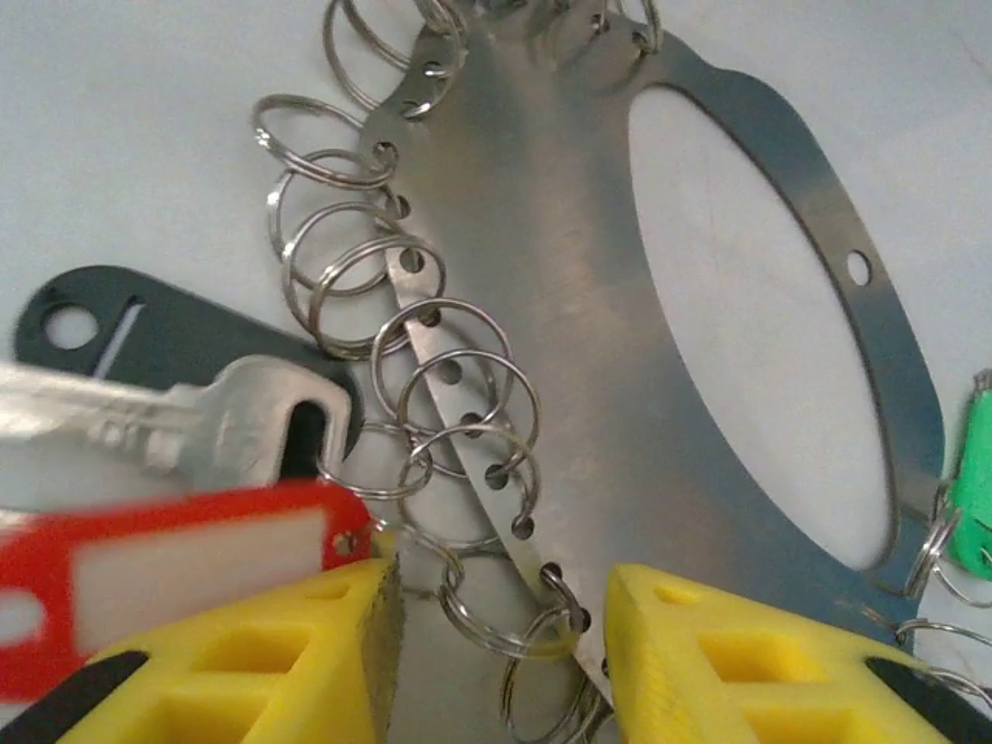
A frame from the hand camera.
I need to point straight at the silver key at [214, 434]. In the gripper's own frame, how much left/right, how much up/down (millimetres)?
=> 43 left, 23 up
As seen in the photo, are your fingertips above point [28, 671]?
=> yes
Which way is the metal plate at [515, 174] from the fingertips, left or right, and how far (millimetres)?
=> 2 right
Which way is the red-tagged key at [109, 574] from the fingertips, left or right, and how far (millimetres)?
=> 49 left
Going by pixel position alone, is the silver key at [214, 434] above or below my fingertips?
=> above
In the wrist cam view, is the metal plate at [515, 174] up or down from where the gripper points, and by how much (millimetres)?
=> 54 up
